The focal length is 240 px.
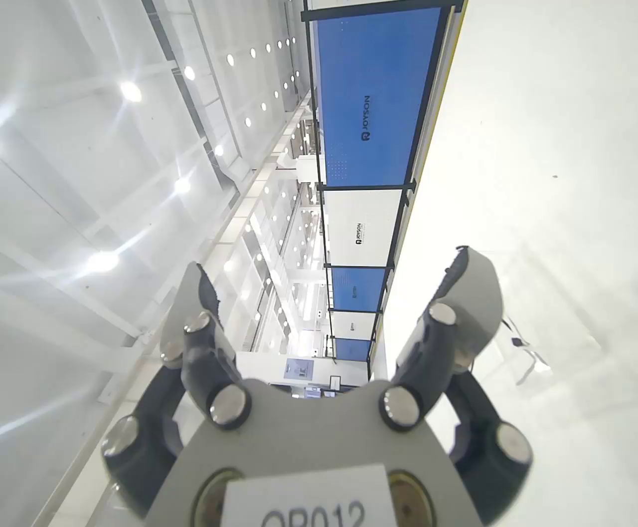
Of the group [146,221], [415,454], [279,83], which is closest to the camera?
[415,454]

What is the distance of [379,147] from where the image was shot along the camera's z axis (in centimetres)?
223.7

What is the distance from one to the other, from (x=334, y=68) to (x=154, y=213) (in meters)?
2.85

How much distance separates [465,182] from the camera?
0.967 feet

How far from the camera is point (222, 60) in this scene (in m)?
3.68

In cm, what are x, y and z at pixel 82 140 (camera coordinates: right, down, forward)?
(-238.3, -109.2, 215.6)

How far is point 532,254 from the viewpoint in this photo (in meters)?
0.19

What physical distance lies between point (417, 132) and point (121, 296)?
389.3cm

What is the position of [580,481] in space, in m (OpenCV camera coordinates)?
(0.164, 0.147, 0.140)

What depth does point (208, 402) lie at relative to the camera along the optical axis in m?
0.06

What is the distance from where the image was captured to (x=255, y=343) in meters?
5.55

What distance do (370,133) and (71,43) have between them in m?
2.80

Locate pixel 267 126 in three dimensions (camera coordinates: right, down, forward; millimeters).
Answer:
(-1370, -3047, 5445)

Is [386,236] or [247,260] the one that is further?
[247,260]

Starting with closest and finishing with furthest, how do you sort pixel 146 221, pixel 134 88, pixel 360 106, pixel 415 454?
pixel 415 454 → pixel 360 106 → pixel 134 88 → pixel 146 221

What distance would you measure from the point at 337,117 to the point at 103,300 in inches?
131.13

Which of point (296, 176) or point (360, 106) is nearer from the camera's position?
point (360, 106)

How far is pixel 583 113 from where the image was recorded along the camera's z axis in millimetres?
148

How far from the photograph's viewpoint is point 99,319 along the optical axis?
2.60 m

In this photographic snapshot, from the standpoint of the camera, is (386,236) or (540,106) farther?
(386,236)

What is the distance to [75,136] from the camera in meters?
2.09

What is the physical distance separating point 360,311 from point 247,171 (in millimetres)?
3796

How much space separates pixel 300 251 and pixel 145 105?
12.998 ft
